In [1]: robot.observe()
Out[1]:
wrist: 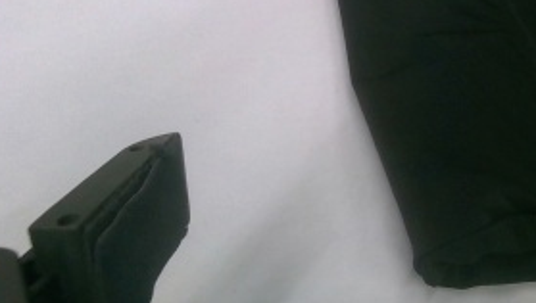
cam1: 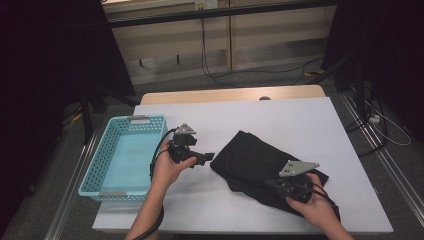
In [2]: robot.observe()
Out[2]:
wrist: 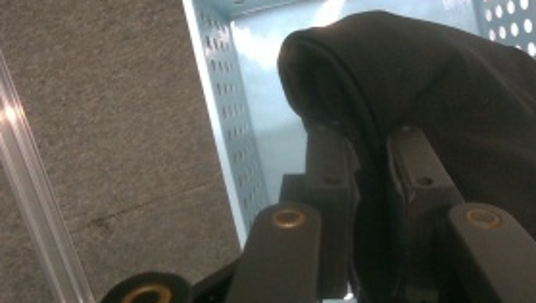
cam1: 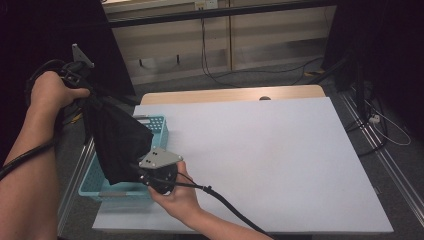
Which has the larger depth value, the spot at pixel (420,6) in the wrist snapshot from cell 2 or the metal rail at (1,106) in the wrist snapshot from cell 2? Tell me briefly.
The metal rail at (1,106) in the wrist snapshot from cell 2 is further away.
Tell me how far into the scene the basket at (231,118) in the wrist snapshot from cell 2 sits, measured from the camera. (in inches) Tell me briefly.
Roughly 10.9 in.
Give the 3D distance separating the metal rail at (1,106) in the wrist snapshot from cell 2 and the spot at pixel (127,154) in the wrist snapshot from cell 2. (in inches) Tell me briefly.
I'd say 11.6 in.
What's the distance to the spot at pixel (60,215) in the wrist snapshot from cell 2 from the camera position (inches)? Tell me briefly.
Looks like 41.6 in.
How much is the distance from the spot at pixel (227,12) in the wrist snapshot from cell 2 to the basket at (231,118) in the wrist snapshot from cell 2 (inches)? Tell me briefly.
My estimate is 3.3 in.
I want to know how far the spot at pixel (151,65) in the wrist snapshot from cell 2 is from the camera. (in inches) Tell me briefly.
About 38.9 in.
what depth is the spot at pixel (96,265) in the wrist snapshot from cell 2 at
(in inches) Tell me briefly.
42.5 in.
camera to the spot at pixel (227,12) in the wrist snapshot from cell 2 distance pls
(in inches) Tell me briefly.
11.9 in or so.
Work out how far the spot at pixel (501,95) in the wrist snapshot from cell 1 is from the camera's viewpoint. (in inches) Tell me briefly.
The depth is 7.2 in.
